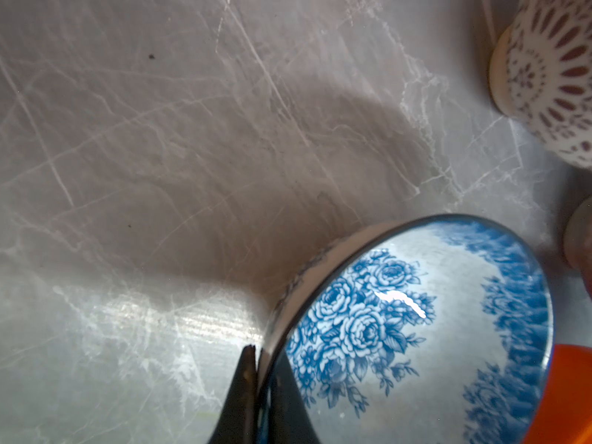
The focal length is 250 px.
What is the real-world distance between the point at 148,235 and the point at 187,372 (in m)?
0.070

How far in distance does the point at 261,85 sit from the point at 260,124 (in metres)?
0.016

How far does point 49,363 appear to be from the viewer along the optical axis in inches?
4.01

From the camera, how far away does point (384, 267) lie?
0.123 meters

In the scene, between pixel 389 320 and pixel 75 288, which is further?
pixel 389 320

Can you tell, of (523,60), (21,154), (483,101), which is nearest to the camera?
(21,154)

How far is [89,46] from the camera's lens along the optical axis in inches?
3.43

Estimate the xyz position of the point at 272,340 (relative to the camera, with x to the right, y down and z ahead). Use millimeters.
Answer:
(-7, 32, 71)

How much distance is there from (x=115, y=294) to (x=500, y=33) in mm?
226

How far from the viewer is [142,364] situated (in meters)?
0.115

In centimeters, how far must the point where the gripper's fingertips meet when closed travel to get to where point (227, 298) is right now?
3.8

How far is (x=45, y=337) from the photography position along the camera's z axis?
3.92 inches

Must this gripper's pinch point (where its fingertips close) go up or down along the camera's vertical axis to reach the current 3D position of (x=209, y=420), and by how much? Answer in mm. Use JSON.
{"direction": "down", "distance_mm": 52}

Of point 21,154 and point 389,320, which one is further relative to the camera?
point 389,320

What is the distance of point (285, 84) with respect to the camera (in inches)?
4.44

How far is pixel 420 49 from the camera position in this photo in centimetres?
13.0

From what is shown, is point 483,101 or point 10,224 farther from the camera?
point 483,101

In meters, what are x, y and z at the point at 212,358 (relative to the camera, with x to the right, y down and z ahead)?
(-0.044, 0.066, 0.125)

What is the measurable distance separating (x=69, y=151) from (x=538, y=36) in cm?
18.2

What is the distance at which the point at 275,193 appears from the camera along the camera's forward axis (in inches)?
4.73

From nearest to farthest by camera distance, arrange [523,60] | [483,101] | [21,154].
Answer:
[21,154] → [523,60] → [483,101]

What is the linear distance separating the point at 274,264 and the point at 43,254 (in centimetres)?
10.2

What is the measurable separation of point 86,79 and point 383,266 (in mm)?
147

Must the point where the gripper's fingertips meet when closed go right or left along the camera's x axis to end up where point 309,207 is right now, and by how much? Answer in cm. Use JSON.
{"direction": "right", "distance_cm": 1.8}

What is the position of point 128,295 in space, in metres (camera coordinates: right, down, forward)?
(-0.078, 0.032, 0.107)

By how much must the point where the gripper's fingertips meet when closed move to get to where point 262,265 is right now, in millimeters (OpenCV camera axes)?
(-5, -29, 29)

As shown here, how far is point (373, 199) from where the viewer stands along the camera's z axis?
0.137 meters
